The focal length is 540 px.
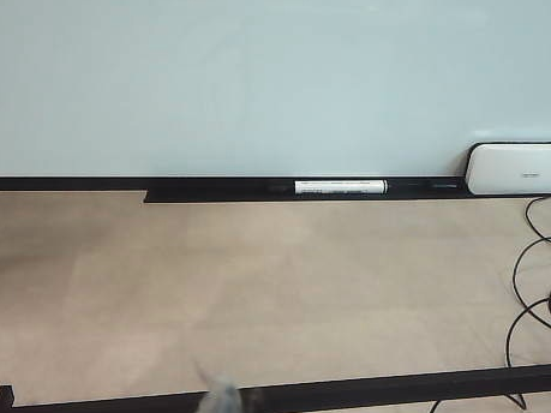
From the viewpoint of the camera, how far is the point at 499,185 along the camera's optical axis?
62.8 centimetres

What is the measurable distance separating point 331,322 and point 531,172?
89.8cm

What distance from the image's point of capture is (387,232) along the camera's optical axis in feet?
5.96

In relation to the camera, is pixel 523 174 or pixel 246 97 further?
pixel 523 174

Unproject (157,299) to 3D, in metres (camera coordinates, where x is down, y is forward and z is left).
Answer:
(0.252, 1.501, 0.319)

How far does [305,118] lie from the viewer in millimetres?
593

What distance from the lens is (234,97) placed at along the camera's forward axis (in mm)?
573

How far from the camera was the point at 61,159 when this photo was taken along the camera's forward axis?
1.935 ft

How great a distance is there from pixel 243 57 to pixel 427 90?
0.21m

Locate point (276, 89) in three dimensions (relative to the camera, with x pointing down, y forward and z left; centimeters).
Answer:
(-12.4, 57.3, -0.1)

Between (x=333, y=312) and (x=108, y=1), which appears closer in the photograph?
(x=108, y=1)

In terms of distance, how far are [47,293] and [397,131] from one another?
1.22m

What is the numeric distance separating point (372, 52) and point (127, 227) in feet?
4.57

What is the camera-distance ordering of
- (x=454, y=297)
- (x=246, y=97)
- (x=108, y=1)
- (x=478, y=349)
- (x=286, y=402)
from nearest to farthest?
(x=108, y=1)
(x=246, y=97)
(x=286, y=402)
(x=478, y=349)
(x=454, y=297)

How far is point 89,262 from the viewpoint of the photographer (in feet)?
5.38

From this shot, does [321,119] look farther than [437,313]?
No

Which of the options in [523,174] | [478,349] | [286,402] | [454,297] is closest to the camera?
[523,174]

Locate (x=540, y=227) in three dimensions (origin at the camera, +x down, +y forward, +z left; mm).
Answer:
(73, 1880, -925)

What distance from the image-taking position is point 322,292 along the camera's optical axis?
1.54 metres

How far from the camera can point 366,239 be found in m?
1.78

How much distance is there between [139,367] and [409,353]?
2.133 feet

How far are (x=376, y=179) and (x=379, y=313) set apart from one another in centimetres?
90.6

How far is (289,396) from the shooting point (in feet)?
2.68
